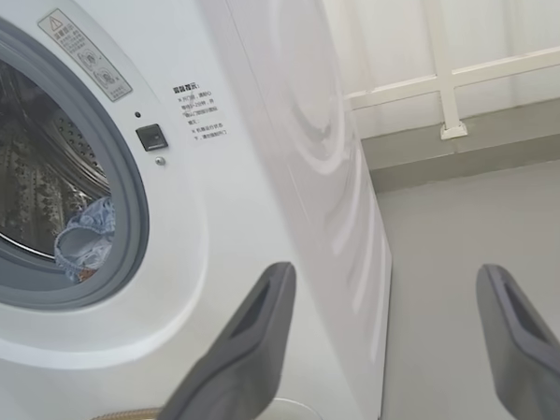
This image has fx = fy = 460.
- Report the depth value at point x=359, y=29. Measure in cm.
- 123.4 centimeters
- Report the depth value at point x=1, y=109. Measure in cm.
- 66.5 centimeters
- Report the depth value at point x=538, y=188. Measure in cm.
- 99.9 centimeters
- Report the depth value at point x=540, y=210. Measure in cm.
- 92.2 centimeters
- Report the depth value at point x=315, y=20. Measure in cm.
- 65.2 centimeters
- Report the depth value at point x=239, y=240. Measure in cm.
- 45.3 centimeters
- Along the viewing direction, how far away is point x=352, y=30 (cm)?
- 123.9 centimeters
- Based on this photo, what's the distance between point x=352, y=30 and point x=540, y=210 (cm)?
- 68.4 centimeters
